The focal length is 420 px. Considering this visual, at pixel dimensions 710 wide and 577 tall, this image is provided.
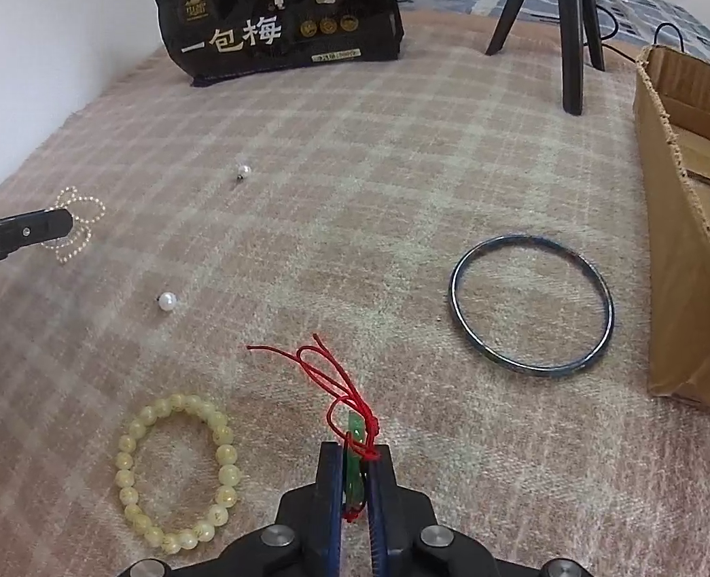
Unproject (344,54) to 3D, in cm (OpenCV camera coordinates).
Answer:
(-0.8, -22.7, 35.8)

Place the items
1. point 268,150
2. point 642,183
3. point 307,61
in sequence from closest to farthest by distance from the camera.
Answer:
1. point 642,183
2. point 268,150
3. point 307,61

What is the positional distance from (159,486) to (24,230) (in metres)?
0.171

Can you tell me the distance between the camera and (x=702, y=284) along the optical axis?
92 millimetres

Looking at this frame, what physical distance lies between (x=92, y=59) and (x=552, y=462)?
0.691m

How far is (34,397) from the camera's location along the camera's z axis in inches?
6.78

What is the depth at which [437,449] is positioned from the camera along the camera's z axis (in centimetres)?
13.0

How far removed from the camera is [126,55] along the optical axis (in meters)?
0.510

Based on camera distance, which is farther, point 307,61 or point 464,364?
point 307,61

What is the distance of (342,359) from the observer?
0.157 m

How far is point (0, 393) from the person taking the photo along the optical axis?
0.179 m

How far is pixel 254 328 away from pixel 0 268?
0.902 ft

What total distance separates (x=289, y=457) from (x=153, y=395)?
70mm

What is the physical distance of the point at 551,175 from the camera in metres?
0.211

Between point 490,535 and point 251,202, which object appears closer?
point 490,535

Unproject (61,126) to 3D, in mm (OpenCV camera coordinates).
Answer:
(-405, -246, 452)

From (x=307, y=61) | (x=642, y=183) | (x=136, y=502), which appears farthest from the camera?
(x=307, y=61)

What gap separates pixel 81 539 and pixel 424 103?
327mm

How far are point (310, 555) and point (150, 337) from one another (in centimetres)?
14.8

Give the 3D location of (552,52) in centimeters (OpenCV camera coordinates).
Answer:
(20.1, -25.1, 34.9)

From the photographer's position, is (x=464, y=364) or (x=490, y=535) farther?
(x=464, y=364)

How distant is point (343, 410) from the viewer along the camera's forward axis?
144 mm

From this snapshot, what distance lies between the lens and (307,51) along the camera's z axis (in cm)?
35.9
